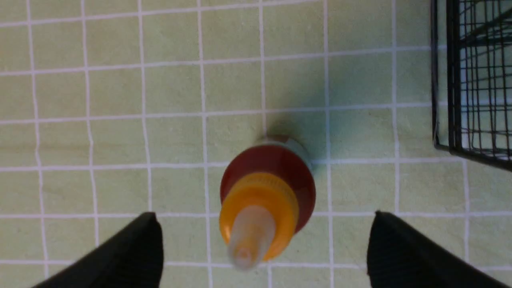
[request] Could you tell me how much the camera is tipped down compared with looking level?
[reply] 82 degrees.
